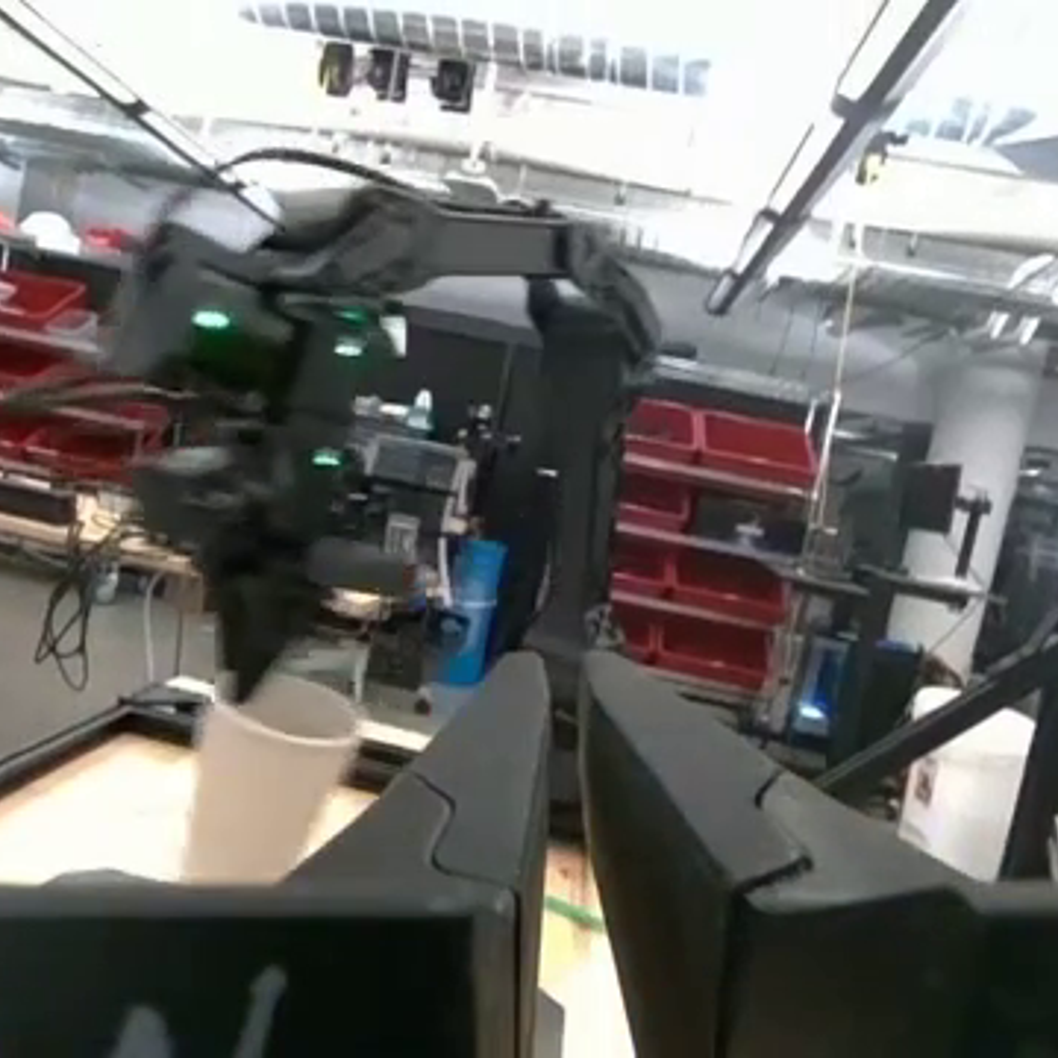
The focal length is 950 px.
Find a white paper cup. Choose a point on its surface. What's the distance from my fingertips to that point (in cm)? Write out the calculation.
Where the fingertips would meet: pixel (569, 703), depth ≈ 11.0 cm
White paper cup: pixel (274, 739), depth ≈ 45.9 cm
Forward = object depth − fingertip depth = 45.9 − 11.0 = 34.9 cm
Right of the fingertips ≈ -11.0 cm
Down from the fingertips ≈ 7.8 cm
Straight-line distance = √(forward² + right² + down²) = √(34.9² + (-11.0)² + 7.8²) = 37.4 cm
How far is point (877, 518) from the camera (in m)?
3.794
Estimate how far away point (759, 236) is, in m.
4.633
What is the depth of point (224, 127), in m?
4.731
